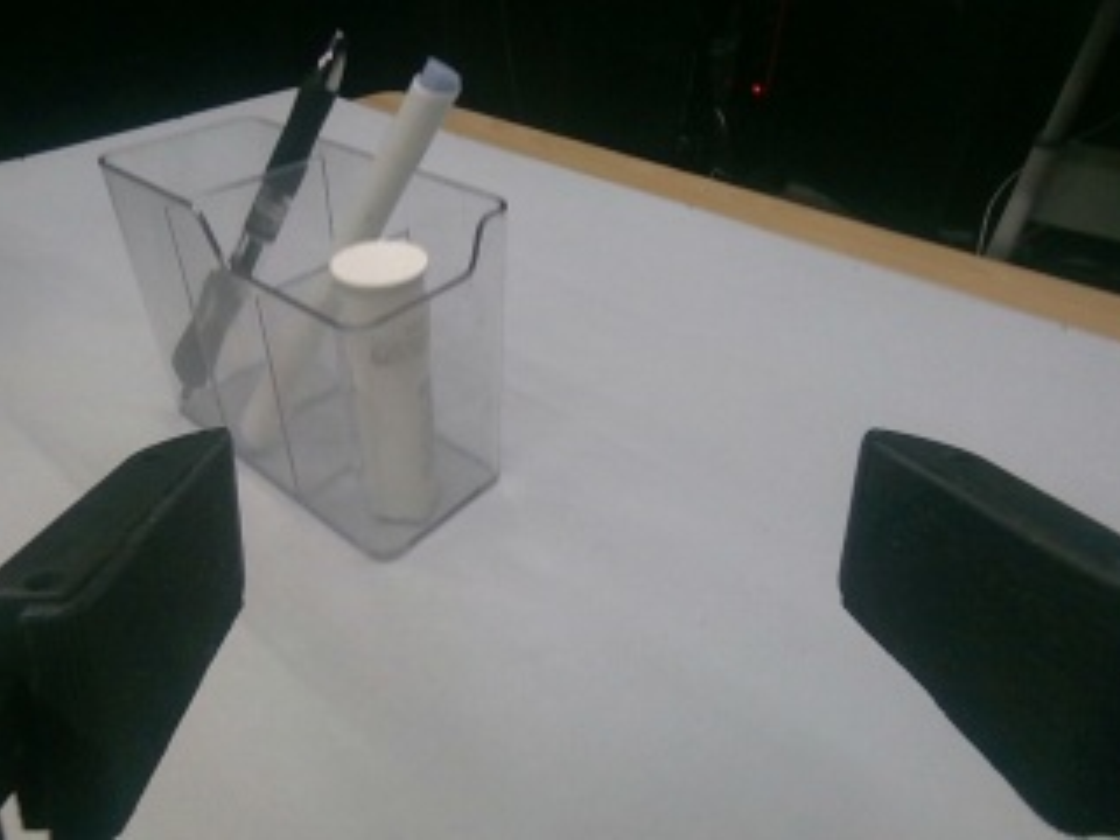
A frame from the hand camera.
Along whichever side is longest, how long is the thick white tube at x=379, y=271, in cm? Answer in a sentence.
At full length, the thick white tube at x=379, y=271 measures close to 8.2 centimeters.

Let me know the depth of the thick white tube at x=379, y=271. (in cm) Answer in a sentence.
The thick white tube at x=379, y=271 appears at a camera distance of 20.3 centimeters.

